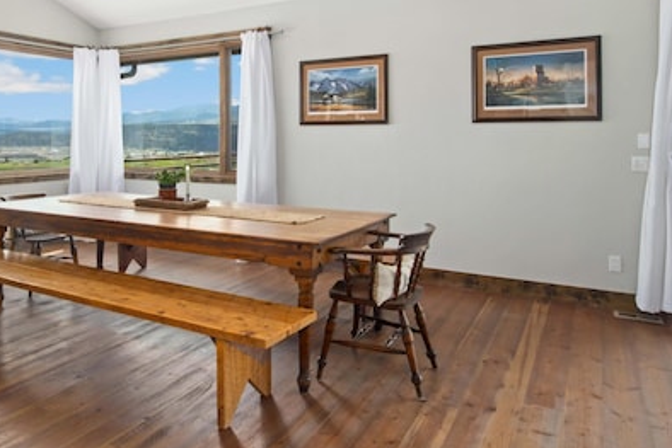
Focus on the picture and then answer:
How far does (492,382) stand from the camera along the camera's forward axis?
2.94 meters

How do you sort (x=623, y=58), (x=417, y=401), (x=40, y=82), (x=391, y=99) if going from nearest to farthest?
(x=417, y=401)
(x=623, y=58)
(x=391, y=99)
(x=40, y=82)

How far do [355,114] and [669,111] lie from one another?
2.34 m

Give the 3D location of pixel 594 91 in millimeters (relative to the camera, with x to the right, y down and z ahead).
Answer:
(1860, -988, 4204)

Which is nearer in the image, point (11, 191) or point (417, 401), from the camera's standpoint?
point (417, 401)

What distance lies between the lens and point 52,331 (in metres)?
3.33

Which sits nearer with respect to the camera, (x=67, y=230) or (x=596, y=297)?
(x=67, y=230)

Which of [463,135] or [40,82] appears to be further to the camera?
[40,82]

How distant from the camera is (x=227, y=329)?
2.27 meters

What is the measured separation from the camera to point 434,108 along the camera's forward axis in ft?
15.6

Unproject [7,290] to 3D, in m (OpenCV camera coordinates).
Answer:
(-2.65, 0.54, 4.17)

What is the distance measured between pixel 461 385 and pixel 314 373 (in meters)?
0.72

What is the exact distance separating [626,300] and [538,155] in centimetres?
119

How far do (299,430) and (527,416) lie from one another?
1010 millimetres

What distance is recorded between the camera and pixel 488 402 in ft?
8.92

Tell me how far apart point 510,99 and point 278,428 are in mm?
3229

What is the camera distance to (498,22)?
4447 millimetres

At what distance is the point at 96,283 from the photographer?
2.93 meters

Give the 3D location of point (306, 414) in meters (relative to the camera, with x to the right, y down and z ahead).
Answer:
(-0.15, 0.84, 2.52)

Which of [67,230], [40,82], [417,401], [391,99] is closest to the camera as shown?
[417,401]

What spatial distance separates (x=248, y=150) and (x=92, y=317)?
2.38m

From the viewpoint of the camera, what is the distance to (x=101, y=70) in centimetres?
618

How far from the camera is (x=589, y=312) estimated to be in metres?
4.19
